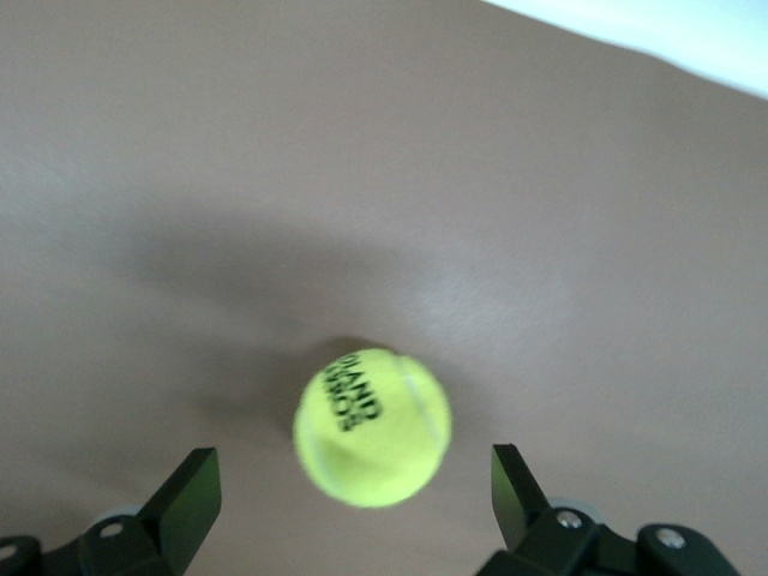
1. Planning a pinch grasp: is the tennis ball narrower than the 0.04 m finger gap? Answer yes or no.
no
